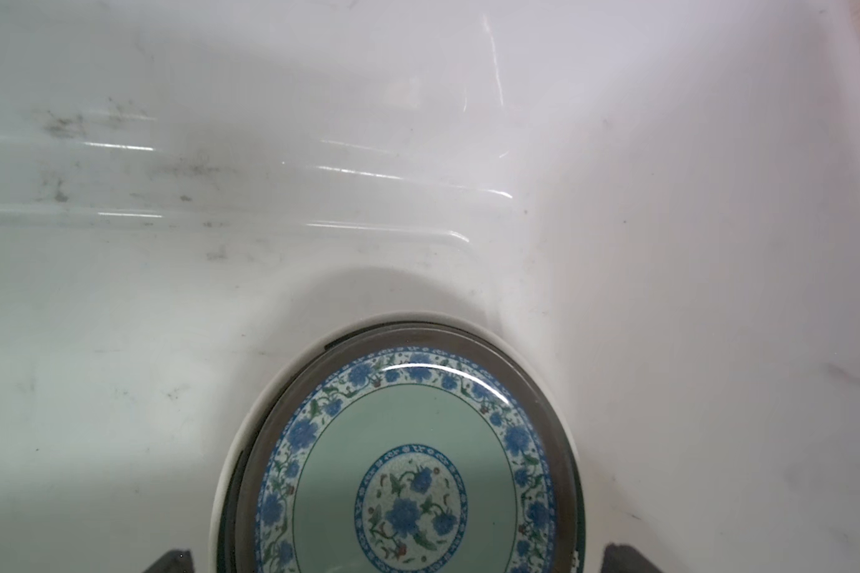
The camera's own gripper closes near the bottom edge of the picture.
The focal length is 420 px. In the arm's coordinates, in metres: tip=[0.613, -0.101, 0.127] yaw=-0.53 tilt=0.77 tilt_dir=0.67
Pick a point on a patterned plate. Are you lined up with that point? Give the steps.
Patterned plate: at (407, 513)
Spot straight below the gripper: (332, 511)
Error right in the picture ~ 0.034 m
Error up in the picture ~ -0.002 m
Picture right, in the arm's axes = (cos(yaw), sin(yaw)) = (cos(-0.53), sin(-0.53)) = (0.863, -0.506)
Picture up, in the arm's axes = (-sin(yaw), cos(yaw)) = (0.506, 0.863)
Move = error right * picture right + error up * picture up = 0.034 * (0.863, -0.506) + (-0.002) * (0.506, 0.863) = (0.028, -0.019) m
New position = tip + move = (0.613, -0.101) + (0.028, -0.019) = (0.641, -0.120) m
Distance to move = sqrt(0.028**2 + (-0.019)**2) = 0.034 m
Lined up (within 0.02 m)? 0.034 >= 0.02, so no
